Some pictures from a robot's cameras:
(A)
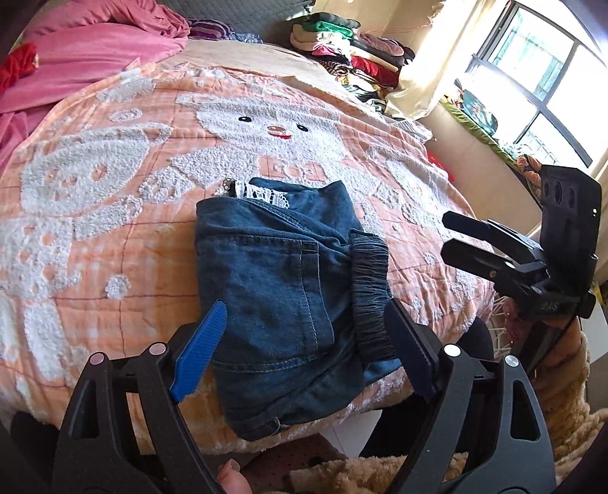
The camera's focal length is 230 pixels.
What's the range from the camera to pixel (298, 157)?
Approx. 35.3 cm

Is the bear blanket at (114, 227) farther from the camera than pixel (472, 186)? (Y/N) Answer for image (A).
N

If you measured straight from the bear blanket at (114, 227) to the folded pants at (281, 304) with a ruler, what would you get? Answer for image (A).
Approx. 18.2 cm

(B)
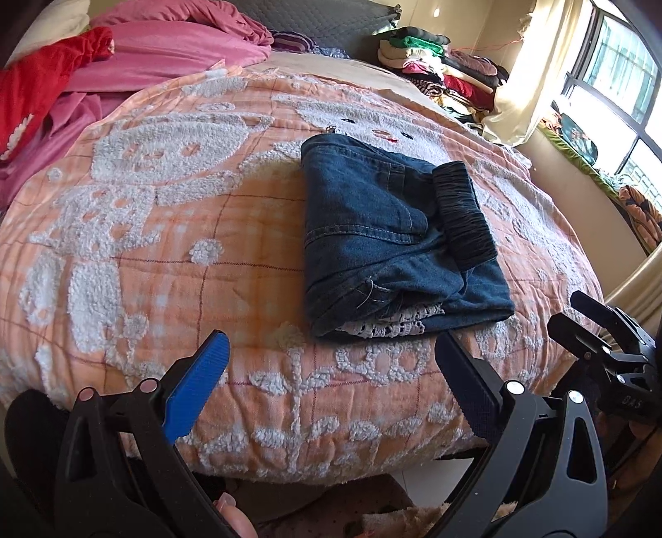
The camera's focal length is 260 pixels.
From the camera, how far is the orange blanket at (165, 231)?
Approx. 16.7 cm

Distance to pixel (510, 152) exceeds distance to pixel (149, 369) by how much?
Approx. 108.0 cm

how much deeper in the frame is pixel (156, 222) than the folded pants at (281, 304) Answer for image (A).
Approx. 4.3 cm

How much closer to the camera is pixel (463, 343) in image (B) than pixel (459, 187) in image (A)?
129.1 cm

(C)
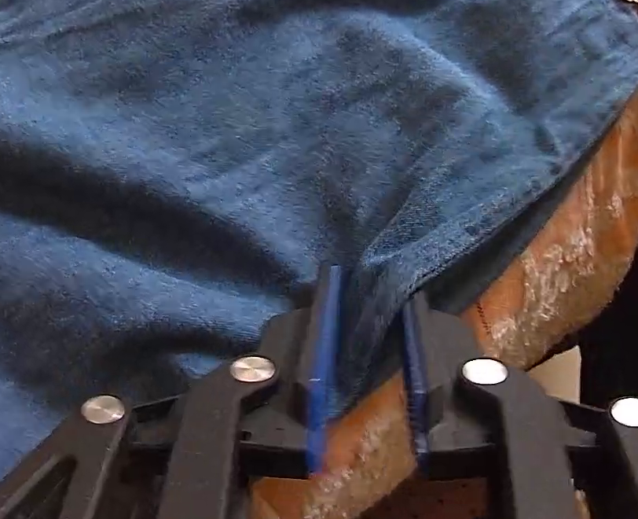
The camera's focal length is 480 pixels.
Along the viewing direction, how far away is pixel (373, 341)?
Approx. 11.5 cm

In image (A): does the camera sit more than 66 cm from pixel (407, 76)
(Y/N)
Y

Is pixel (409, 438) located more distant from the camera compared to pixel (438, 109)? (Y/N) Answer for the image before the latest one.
N

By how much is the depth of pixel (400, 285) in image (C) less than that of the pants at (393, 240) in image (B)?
4.1 cm

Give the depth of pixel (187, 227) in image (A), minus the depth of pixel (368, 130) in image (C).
7.1 cm

